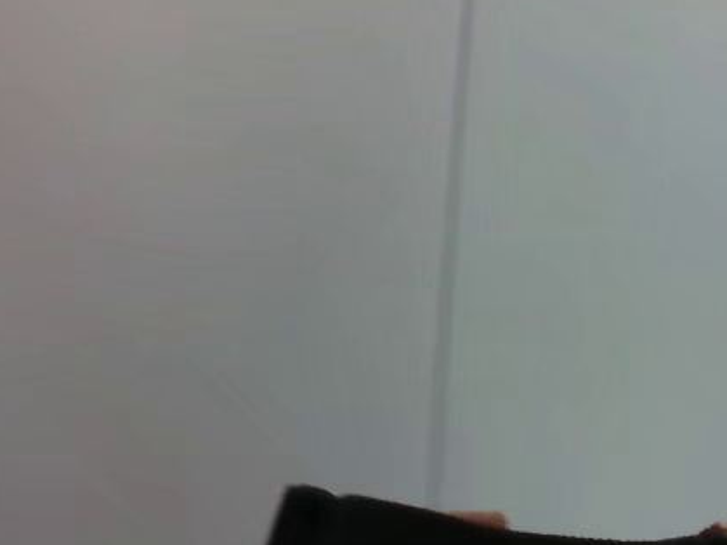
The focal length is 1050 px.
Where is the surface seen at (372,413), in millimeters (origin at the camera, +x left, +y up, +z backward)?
(-5, -77, -571)

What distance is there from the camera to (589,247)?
71.6 cm

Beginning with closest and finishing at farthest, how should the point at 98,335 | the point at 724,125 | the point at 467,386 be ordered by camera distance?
the point at 98,335, the point at 467,386, the point at 724,125

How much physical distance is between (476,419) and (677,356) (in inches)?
9.44

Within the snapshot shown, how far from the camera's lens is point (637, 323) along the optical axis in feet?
2.484

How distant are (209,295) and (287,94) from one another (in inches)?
4.36

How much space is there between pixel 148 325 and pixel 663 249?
0.440 meters

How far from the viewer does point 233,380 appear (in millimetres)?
512

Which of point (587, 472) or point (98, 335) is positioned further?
point (587, 472)

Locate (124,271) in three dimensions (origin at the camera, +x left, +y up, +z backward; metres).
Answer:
(0.109, 0.000, -0.488)

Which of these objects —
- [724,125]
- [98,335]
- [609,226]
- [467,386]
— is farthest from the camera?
[724,125]

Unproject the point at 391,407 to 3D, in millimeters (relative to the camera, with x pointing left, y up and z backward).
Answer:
(-15, -75, -581)

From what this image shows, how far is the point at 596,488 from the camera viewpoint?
71.4 cm

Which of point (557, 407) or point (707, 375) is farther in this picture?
point (707, 375)

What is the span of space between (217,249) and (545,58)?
0.288 m

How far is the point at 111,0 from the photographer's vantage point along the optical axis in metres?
0.483

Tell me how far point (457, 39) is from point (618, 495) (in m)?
0.336

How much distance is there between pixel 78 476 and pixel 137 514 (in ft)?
0.106

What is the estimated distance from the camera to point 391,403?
58.1cm

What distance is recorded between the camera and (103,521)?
49.5 centimetres

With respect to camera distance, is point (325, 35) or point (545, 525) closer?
point (325, 35)

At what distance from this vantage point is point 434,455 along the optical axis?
606mm

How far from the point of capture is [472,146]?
0.633 m
